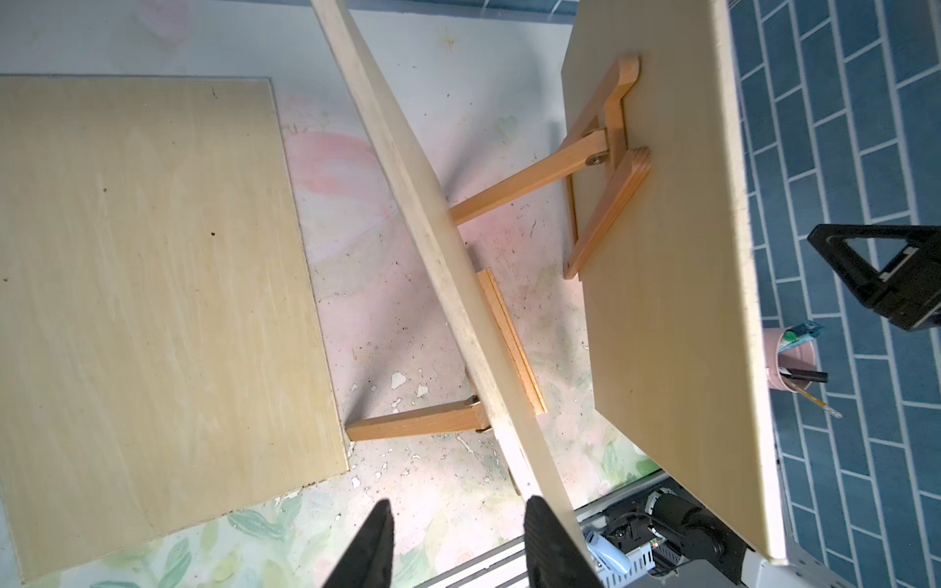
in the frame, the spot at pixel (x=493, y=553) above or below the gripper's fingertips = below
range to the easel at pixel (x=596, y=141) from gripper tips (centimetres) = 30
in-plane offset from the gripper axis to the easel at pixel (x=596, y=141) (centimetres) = 12 right / 8 up
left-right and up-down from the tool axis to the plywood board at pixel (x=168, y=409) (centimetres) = 31 left / 15 down
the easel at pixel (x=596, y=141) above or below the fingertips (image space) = above
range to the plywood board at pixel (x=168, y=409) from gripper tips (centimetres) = 40
